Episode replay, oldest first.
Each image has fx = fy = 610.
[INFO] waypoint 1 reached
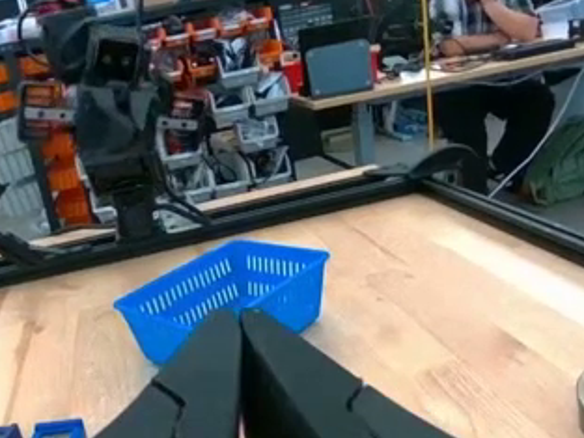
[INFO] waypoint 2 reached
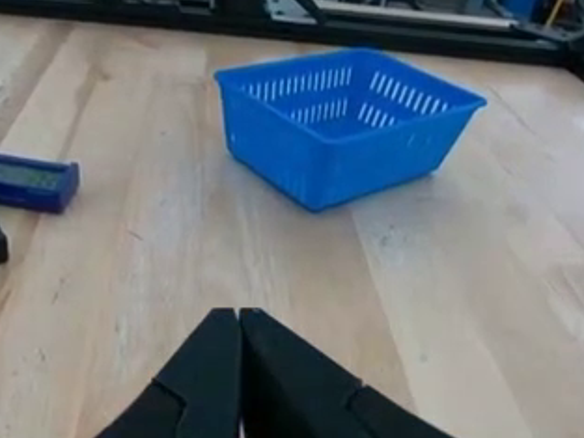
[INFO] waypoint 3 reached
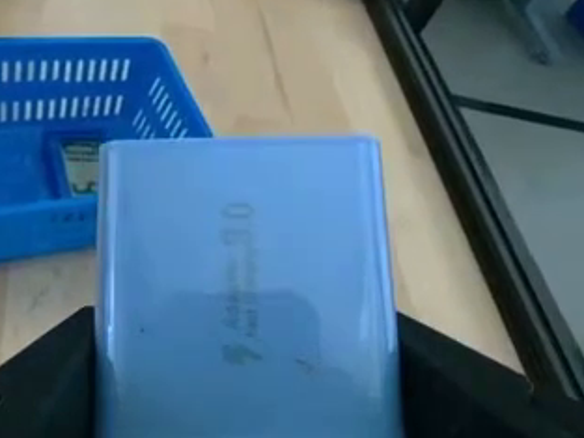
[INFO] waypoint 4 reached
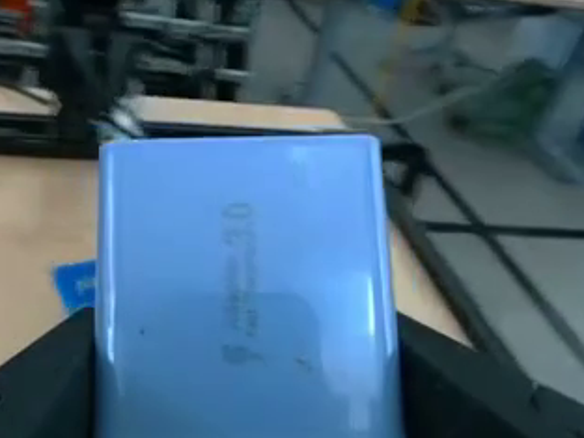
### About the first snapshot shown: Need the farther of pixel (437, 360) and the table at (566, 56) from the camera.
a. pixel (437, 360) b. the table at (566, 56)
b. the table at (566, 56)

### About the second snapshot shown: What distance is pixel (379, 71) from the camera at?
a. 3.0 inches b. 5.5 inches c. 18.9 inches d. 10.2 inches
c. 18.9 inches

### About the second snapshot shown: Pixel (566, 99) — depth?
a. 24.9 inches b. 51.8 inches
a. 24.9 inches

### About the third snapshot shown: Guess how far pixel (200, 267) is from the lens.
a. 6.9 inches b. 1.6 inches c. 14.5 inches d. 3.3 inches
d. 3.3 inches

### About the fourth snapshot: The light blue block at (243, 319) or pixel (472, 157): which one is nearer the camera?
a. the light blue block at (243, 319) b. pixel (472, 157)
a. the light blue block at (243, 319)

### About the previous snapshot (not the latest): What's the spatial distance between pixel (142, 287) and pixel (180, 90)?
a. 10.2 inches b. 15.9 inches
a. 10.2 inches

